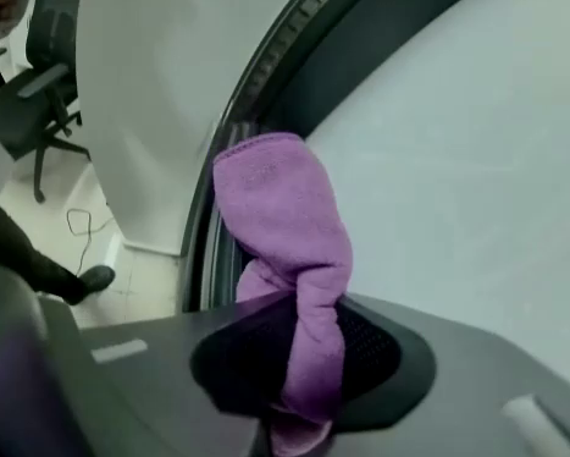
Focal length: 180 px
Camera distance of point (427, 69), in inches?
~2.8 in
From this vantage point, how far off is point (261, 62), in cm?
~12.8 cm
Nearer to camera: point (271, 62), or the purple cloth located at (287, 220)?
the purple cloth located at (287, 220)
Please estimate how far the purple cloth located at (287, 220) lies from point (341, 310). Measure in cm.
~5.6 cm
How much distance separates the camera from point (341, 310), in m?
~0.092 m
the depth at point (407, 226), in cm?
~8.5 cm
